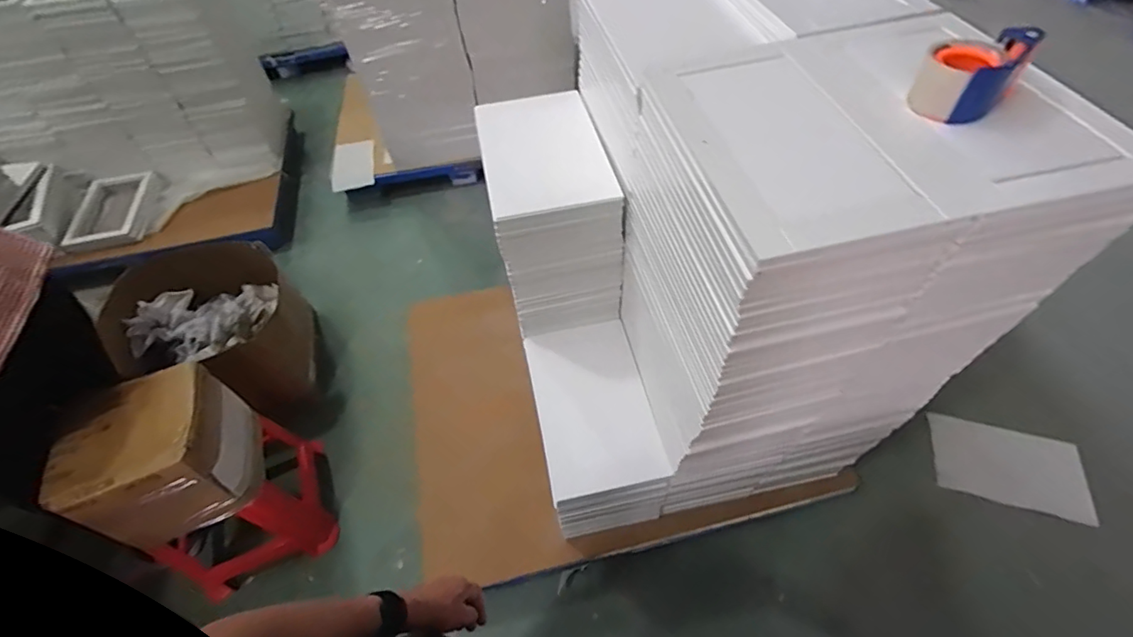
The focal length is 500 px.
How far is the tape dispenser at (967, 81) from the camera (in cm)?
65.5
